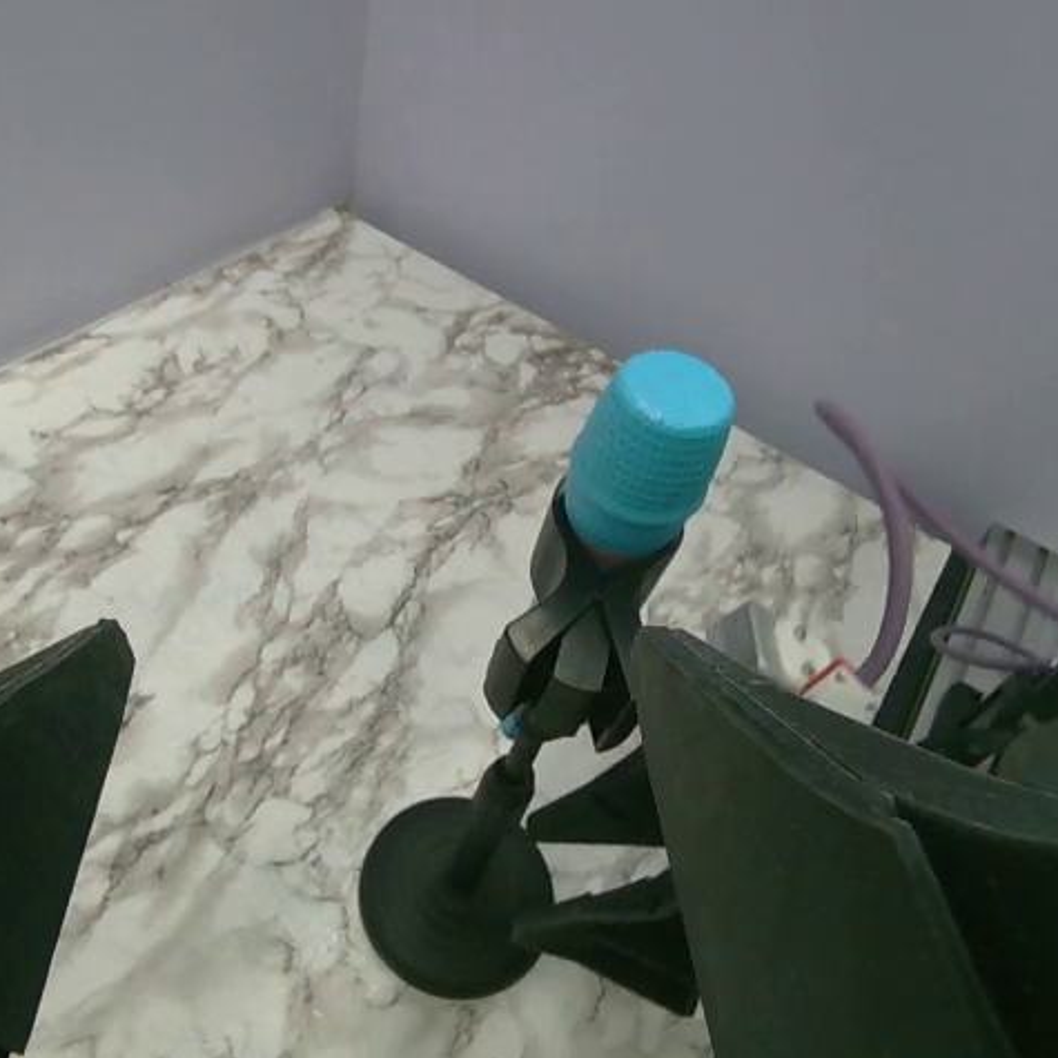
**Tell me the width of the microphone @ (651, 442) in the real world.
a: 89 mm b: 43 mm c: 62 mm d: 30 mm**
b

**I'm curious how long the microphone @ (651, 442) is.
a: 33 mm b: 68 mm**
b

